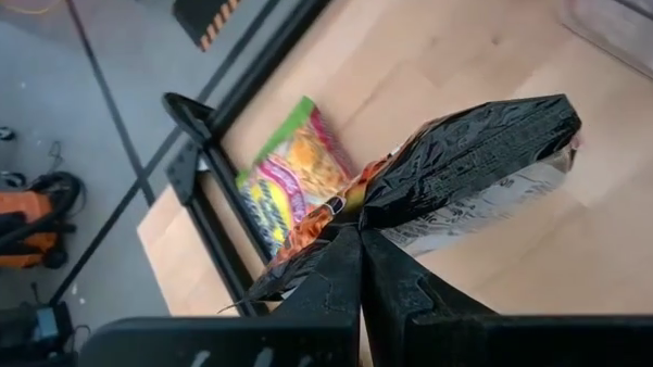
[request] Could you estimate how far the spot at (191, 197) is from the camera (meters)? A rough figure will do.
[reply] Roughly 0.40 m from the viewpoint.
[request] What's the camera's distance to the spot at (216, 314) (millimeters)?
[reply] Roughly 373 mm.
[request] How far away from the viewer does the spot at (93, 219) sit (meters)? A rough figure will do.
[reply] Estimated at 2.17 m.
